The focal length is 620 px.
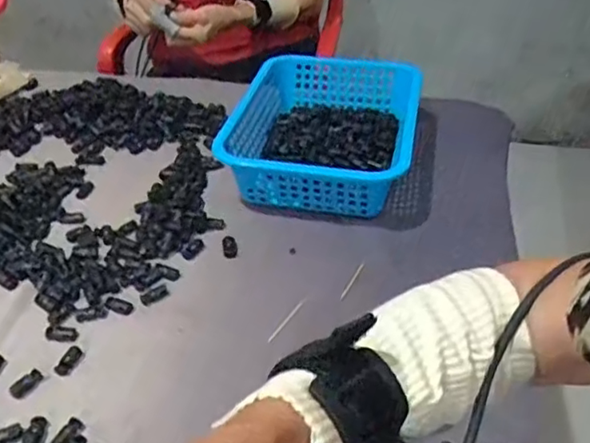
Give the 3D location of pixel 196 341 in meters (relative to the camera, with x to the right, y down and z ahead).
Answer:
(-0.093, 0.113, 0.585)

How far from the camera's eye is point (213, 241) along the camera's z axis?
0.684 metres

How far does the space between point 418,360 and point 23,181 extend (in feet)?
2.087

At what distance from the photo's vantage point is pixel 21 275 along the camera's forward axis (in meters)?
0.642

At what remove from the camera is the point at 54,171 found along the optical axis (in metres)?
0.790

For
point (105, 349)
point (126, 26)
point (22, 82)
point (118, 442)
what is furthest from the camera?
point (126, 26)

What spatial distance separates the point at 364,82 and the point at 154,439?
1.864 ft

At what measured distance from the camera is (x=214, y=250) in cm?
67.2

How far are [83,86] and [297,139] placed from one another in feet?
1.285

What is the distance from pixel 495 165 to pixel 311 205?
0.622m

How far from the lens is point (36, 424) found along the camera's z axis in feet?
1.630

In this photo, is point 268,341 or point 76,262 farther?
point 76,262

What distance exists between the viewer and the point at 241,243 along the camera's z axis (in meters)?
0.681

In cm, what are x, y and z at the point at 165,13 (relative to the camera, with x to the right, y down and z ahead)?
(-21.1, -34.1, 101.9)

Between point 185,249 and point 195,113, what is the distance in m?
0.295

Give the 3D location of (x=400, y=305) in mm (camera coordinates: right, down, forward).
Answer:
(49, 39, 290)

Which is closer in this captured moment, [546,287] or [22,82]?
[546,287]

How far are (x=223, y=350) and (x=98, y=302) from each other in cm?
13.6

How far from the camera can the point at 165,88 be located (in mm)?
1066

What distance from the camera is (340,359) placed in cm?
24.8

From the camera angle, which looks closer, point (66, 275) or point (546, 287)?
point (546, 287)

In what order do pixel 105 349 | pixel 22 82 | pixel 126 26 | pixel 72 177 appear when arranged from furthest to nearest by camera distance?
pixel 126 26 → pixel 22 82 → pixel 72 177 → pixel 105 349

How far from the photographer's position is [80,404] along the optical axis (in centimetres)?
52.1
